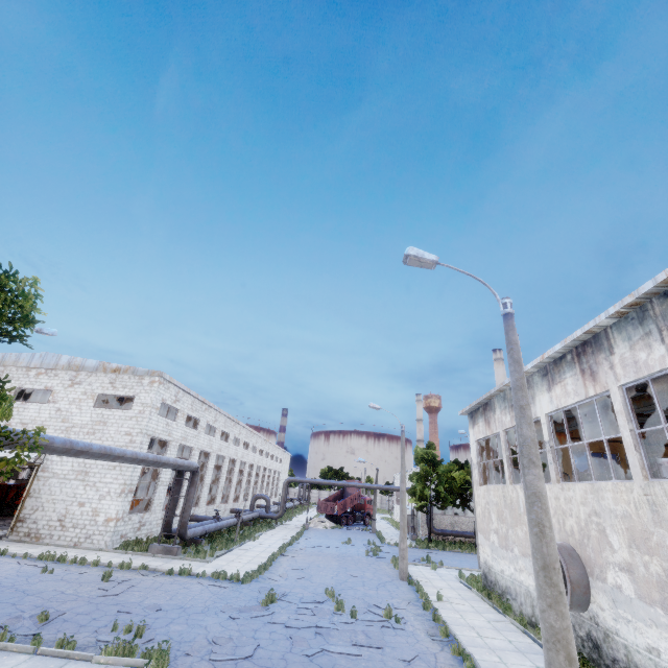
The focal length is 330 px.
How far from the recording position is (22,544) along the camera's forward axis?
19969 millimetres

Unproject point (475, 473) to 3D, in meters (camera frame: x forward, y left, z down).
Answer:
(20.88, -8.84, 8.71)

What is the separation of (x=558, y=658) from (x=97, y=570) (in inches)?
775

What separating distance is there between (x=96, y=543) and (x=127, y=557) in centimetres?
328

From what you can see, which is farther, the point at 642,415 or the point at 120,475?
the point at 120,475

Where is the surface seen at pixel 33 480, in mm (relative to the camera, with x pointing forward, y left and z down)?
(22219, 19962, 9755)

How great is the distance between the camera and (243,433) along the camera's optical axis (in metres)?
45.4

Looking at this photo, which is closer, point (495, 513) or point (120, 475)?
point (495, 513)

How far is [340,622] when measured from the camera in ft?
40.8

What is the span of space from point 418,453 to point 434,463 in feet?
7.87

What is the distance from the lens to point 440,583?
19.5 m

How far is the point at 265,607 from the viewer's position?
13133 millimetres

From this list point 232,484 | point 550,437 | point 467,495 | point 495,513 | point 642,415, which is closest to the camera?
point 550,437

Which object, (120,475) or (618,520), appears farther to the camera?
(120,475)

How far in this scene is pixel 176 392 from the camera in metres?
27.5

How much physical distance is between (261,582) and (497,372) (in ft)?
202

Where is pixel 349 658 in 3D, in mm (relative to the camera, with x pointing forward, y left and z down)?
(9945, -451, 9650)

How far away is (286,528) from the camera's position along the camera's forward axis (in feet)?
123

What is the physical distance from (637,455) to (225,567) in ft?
65.7

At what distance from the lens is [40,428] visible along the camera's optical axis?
7234 millimetres

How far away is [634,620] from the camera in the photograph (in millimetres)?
9039

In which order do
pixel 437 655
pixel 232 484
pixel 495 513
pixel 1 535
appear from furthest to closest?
pixel 232 484, pixel 1 535, pixel 495 513, pixel 437 655

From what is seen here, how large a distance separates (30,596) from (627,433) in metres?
21.0
